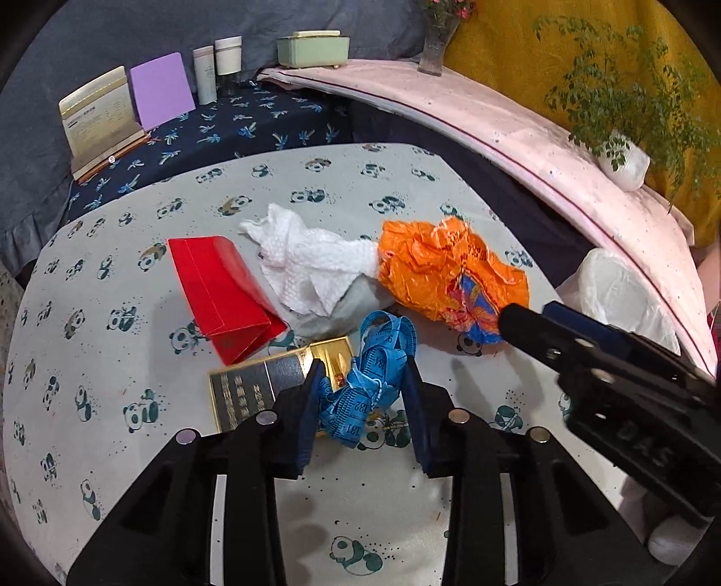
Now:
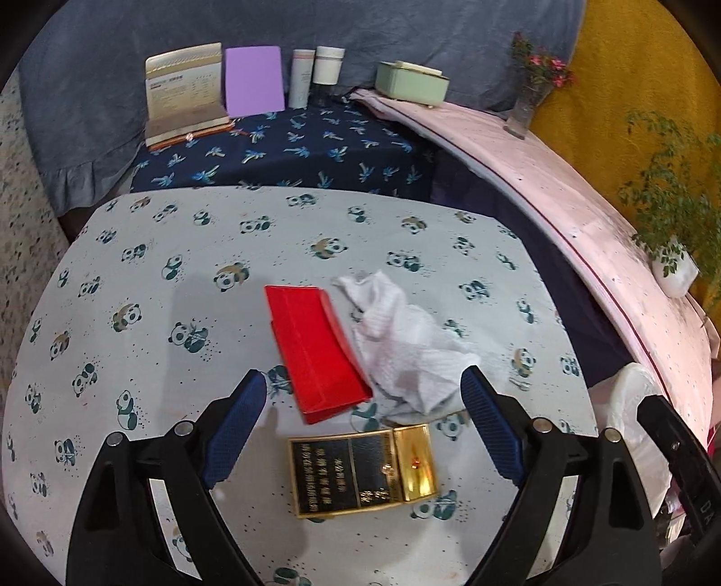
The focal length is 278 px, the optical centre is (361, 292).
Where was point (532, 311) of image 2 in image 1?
[460, 212]
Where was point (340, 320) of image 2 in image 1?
[244, 260]
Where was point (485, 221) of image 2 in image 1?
[397, 146]
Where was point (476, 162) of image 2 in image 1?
[383, 100]
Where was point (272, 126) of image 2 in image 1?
[185, 125]
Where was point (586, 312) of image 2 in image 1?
[537, 217]
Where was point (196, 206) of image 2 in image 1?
[120, 212]
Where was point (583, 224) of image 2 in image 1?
[510, 132]
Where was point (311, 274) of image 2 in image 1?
[219, 231]
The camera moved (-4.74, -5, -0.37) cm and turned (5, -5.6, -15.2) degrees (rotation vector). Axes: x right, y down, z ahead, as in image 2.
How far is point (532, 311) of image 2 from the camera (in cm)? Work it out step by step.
Same point in image 1: (460, 212)
Lens distortion: too large to triangulate
Depth ≈ 28.0 cm
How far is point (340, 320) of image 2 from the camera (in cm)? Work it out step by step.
Same point in image 1: (244, 260)
Lens distortion: too large to triangulate
Depth ≈ 23.0 cm
